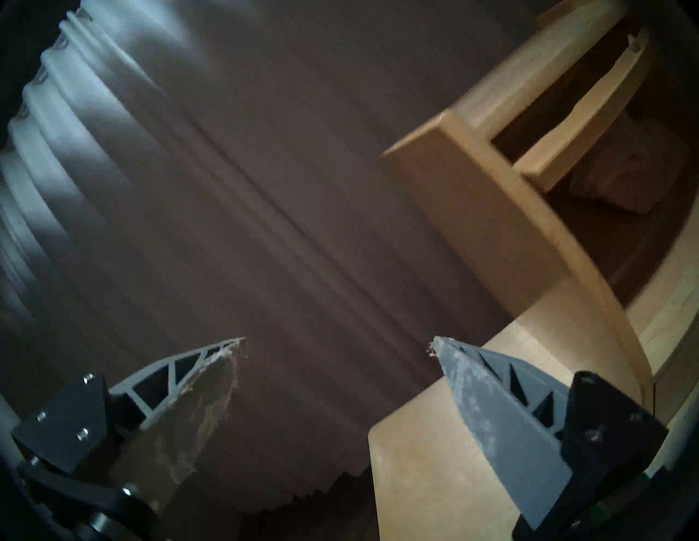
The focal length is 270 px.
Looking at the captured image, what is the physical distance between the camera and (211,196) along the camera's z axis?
3.301 feet

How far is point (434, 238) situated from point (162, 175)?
1.139m

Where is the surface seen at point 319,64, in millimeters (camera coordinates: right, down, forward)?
(-107, -758, 881)

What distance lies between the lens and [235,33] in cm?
84.5

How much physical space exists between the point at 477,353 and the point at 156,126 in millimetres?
1347

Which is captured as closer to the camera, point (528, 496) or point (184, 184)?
point (528, 496)

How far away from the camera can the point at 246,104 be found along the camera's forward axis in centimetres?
92.7

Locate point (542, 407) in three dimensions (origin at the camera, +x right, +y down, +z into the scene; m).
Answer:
(0.053, 0.037, 0.064)

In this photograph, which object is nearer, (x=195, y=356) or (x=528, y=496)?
(x=528, y=496)

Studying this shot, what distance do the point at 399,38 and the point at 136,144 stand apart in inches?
45.02

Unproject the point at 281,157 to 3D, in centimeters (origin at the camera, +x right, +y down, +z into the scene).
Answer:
(-25.1, -43.2, 97.1)

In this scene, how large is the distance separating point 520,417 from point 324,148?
1033mm

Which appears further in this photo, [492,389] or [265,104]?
[265,104]

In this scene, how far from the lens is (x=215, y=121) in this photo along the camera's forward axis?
945 millimetres

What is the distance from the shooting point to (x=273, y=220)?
3.280 feet

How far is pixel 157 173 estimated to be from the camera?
1002 millimetres

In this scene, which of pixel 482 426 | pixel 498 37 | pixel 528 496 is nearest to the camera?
pixel 528 496

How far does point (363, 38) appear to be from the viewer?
2.779 ft

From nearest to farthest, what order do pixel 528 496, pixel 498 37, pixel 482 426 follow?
1. pixel 528 496
2. pixel 482 426
3. pixel 498 37

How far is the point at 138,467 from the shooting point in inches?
1.86

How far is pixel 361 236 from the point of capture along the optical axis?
102.8 centimetres

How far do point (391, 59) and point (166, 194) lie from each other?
103.4 centimetres

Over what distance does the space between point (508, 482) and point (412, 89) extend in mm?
1121
